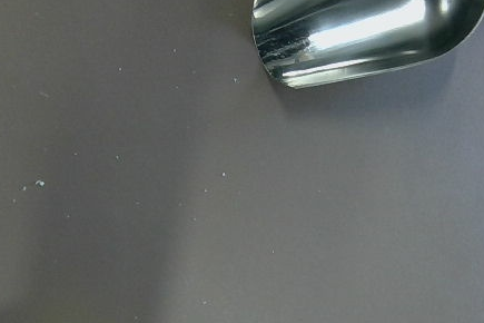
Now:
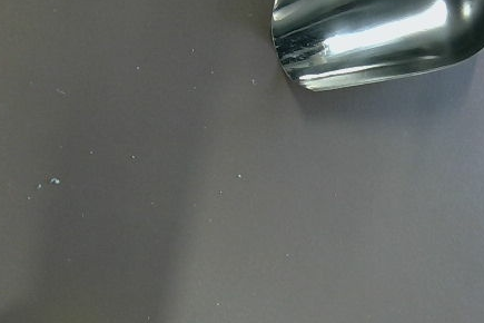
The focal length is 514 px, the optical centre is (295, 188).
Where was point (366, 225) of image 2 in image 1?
[351, 220]
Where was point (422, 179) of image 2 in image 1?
[405, 174]
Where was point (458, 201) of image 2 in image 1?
[442, 194]
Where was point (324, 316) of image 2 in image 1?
[311, 312]
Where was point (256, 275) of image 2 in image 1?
[242, 273]
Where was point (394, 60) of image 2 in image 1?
[374, 56]
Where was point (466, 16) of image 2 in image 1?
[444, 11]
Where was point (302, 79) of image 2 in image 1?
[283, 77]
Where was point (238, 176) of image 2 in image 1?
[223, 174]
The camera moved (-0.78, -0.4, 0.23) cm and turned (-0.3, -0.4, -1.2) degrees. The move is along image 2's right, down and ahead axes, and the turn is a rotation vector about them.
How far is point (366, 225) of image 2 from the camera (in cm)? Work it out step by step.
Same point in image 1: (351, 220)
Lens distortion: small
Without the rotation = (351, 220) rotated by (0.3, 0.4, 1.2) degrees = (354, 219)
Parallax in x = 354 − 366 = -12 px
Pixels from centre = 354 − 295 = 59 px
Depth = (focal length × move right − pixels from centre × move ahead) / parallax = (514 × (-0.78) − 59 × 0.23) / (-12) = (-400.92 − 13.57) / (-12) = -414.49 / (-12) = 34.5 cm
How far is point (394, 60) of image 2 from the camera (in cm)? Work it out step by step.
Same point in image 1: (374, 56)
Lens distortion: small
Without the rotation = (374, 56) rotated by (0.3, 0.4, 1.2) degrees = (381, 55)
Parallax in x = 381 − 394 = -13 px
Pixels from centre = 381 − 295 = 86 px
Depth = (focal length × move right − pixels from centre × move ahead) / parallax = (514 × (-0.78) − 86 × 0.23) / (-13) = (-400.92 − 19.78) / (-13) = -420.7 / (-13) = 32.4 cm
